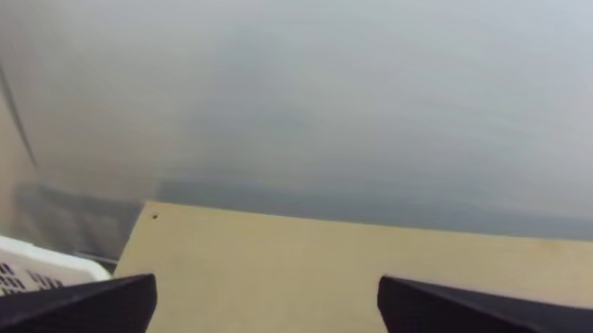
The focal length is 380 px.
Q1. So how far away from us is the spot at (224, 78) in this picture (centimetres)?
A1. 52.6 centimetres

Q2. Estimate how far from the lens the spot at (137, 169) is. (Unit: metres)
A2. 0.663 metres

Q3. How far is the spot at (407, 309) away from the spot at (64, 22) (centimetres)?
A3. 60.8 centimetres

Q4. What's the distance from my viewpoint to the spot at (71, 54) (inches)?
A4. 20.4 inches

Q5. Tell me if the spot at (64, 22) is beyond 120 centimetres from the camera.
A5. no

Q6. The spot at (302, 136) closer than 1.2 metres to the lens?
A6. yes

